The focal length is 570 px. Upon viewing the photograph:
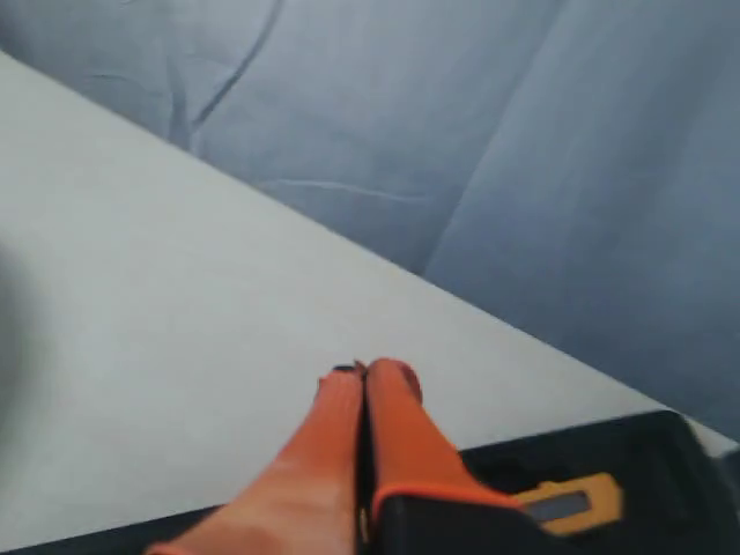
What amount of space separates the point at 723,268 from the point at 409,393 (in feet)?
1.076

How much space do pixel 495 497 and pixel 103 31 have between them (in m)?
0.494

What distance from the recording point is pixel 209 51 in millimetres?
429

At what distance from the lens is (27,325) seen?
30.3cm

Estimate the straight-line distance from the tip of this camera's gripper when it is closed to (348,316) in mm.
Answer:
223

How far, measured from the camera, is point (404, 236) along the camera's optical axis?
0.457 meters

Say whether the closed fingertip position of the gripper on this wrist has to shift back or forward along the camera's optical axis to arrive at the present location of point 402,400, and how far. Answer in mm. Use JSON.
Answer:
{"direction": "back", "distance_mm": 23}

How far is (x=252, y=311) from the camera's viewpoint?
1.091 feet

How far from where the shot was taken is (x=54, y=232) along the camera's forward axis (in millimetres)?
340

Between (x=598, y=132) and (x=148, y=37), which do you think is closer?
(x=598, y=132)

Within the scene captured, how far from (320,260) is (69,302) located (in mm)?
144

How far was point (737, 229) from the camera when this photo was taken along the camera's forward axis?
0.330m

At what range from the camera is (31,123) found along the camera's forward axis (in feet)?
1.276

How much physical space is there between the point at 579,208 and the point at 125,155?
11.87 inches

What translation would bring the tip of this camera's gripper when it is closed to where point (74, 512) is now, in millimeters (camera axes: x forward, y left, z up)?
(135, 129, -83)

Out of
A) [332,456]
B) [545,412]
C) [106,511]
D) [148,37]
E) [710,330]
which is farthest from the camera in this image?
[148,37]

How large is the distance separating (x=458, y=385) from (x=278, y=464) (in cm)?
26.4

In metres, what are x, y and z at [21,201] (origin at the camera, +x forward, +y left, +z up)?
(0.349, 0.210, 0.031)

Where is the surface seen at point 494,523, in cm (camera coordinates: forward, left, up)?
(6.5, -1.4, -3.1)

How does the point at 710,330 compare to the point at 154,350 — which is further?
the point at 710,330

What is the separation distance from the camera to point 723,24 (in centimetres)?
26.4

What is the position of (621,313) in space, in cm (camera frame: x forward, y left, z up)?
(41.1, -18.1, -4.3)

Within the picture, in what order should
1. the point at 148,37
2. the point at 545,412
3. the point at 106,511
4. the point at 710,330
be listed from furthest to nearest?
the point at 148,37, the point at 710,330, the point at 545,412, the point at 106,511

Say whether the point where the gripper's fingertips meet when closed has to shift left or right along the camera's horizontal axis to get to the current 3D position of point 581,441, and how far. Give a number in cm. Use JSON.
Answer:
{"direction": "right", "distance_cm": 10.8}

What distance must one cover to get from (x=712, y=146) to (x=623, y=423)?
6.04 inches

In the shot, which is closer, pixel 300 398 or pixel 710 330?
pixel 300 398

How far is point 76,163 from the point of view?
37.5 centimetres
